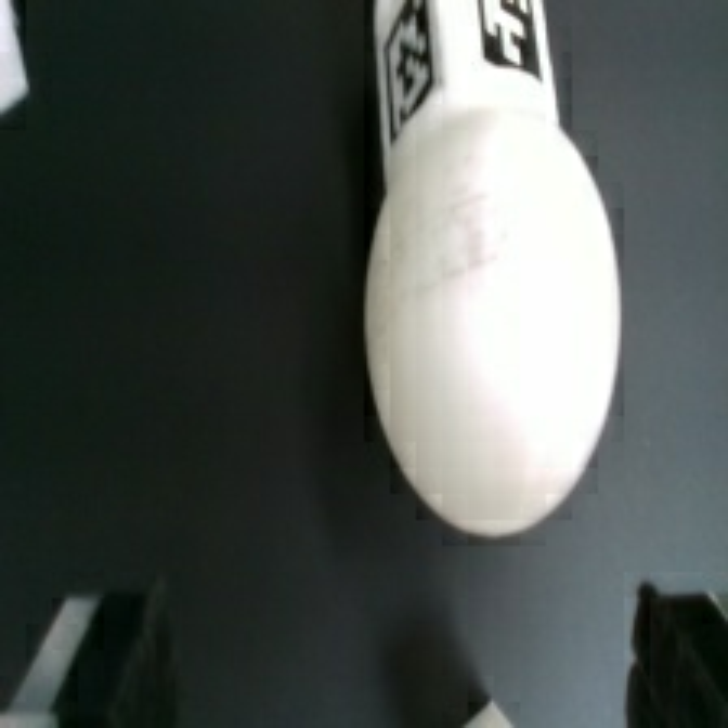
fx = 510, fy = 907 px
**Question:** Does the bulb near <492, 323> measure less than 3.1 centimetres from side to side?
**Answer:** no

**Question:** If I'm looking through this camera, how far away is the slanted white strip near <50, 684> (centimeters)?
**Answer:** 6.6 centimetres

**Question:** distance from camera to the bulb near <492, 323> (centimeters)?
**Answer:** 10.1 centimetres

